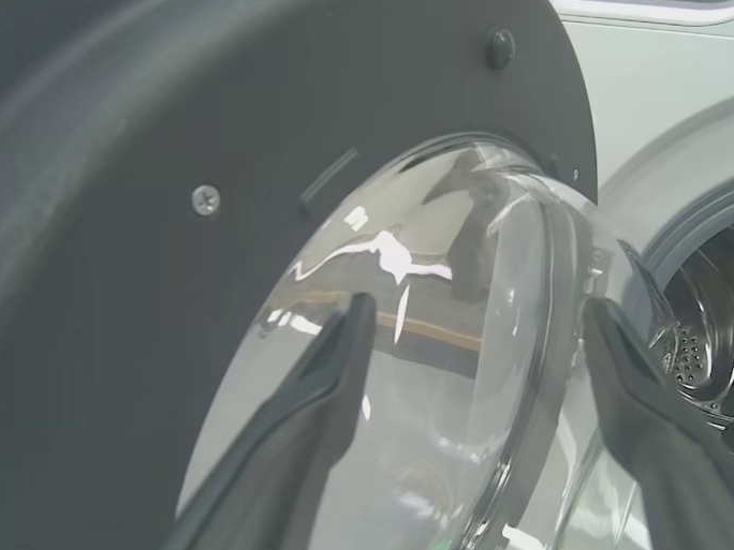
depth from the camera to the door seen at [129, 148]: 12 cm
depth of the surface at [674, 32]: 37 cm
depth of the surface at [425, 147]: 18 cm
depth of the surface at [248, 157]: 13 cm
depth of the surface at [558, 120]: 25 cm
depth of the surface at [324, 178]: 15 cm
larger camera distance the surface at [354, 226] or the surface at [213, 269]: the surface at [354, 226]
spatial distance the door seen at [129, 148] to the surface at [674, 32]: 41 cm
